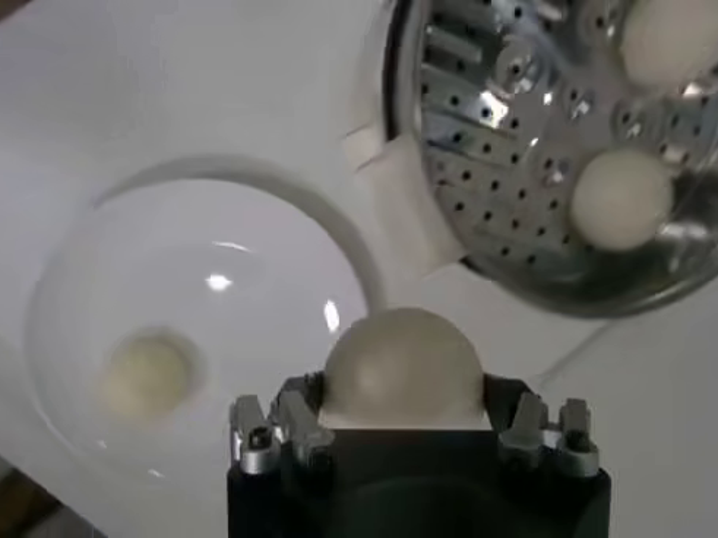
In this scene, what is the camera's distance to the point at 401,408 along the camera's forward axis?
0.717 feet

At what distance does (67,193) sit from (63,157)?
1.23 inches

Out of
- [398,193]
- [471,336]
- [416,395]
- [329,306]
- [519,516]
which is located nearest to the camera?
[519,516]

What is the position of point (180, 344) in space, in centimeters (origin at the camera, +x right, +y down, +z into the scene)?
(-17.6, 7.4, 48.0)

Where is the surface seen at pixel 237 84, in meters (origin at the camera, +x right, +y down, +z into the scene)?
(-0.109, -0.167, 0.436)

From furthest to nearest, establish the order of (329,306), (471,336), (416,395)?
(471,336) > (329,306) > (416,395)

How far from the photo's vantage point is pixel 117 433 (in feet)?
1.597

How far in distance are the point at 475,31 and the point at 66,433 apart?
0.509 m

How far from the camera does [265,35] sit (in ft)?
1.417

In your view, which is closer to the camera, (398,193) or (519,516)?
(519,516)

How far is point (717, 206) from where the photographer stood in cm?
35.0

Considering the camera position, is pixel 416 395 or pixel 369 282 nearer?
pixel 416 395

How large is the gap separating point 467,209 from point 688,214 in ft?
0.594

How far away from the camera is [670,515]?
71.3cm

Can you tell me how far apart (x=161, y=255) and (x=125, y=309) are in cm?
6.3

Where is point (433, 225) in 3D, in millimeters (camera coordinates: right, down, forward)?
(46, -27, 294)

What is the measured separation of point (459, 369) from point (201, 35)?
14.50 inches

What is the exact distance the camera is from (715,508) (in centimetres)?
73.3

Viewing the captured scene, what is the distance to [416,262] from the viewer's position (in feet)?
1.007

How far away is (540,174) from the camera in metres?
0.364

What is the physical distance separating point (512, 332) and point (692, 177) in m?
0.256

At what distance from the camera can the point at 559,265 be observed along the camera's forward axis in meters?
0.384

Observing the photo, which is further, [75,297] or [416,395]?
[75,297]
